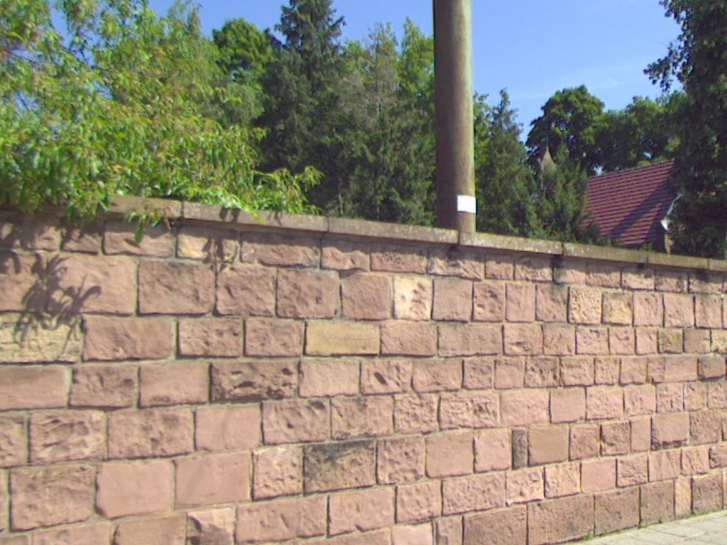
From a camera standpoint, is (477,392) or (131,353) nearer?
(131,353)

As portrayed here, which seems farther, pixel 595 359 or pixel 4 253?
pixel 595 359

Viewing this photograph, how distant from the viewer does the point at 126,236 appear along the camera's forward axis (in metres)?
4.18

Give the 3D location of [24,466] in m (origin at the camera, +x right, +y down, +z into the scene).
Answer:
(-1.42, 0.80, 3.91)

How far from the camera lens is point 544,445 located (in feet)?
18.5

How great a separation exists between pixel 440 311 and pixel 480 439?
802mm

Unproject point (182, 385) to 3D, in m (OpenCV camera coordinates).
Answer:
(-0.84, 0.52, 4.31)

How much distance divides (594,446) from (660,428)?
0.70 metres

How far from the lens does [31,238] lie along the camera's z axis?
401cm

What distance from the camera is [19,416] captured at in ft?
12.8

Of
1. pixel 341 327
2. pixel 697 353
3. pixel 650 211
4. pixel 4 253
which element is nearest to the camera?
pixel 4 253

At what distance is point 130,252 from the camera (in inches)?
167

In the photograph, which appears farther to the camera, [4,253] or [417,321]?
[417,321]

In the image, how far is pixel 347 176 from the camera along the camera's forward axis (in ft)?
85.6

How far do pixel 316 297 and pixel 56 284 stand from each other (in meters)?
1.31

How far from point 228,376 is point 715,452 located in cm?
420

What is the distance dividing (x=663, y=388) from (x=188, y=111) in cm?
382

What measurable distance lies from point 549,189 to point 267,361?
26.3 m

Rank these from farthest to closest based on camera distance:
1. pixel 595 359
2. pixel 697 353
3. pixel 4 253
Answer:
pixel 697 353
pixel 595 359
pixel 4 253

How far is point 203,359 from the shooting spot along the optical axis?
14.4 ft

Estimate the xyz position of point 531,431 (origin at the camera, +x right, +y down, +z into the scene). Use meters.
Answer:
(1.08, 0.98, 5.57)

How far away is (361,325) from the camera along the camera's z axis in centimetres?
489

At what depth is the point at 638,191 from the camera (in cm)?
4963
